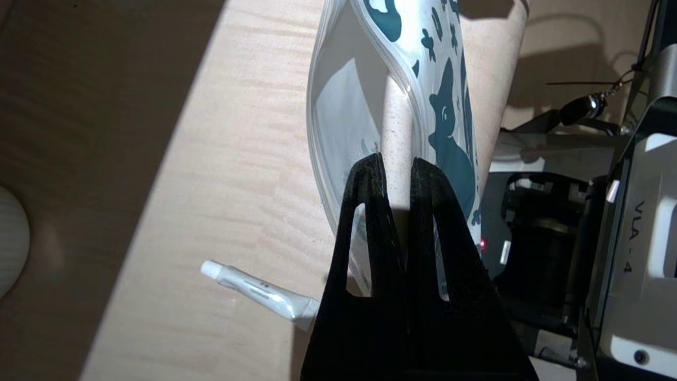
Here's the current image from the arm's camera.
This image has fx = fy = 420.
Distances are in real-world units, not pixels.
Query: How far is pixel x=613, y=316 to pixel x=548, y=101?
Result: 811 mm.
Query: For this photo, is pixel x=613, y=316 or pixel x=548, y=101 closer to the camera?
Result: Pixel x=613, y=316.
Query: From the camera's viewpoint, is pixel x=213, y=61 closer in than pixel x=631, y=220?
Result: Yes.
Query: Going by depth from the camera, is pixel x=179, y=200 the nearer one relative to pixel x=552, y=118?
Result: Yes.
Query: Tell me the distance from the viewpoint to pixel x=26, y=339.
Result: 270 mm.
